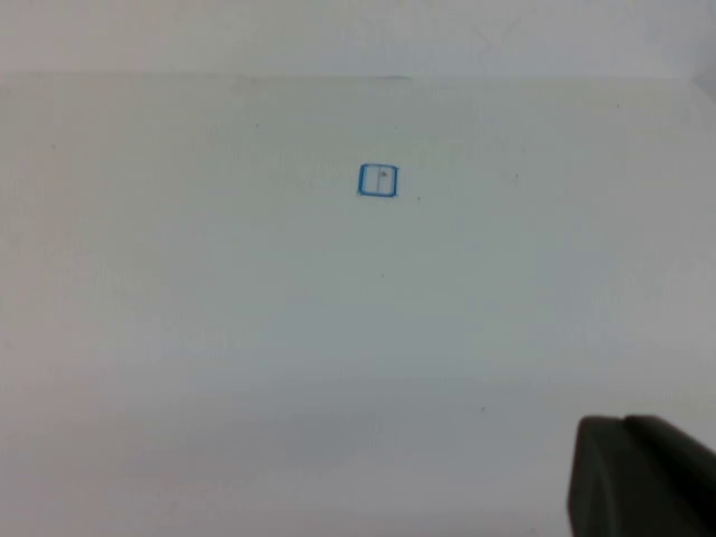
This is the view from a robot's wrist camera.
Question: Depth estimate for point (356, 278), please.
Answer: 0.350 metres

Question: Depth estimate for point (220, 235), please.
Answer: 0.371 metres

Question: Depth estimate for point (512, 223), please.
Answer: 0.394 metres

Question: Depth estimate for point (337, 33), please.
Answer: 0.517 metres

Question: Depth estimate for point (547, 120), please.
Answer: 0.492 metres

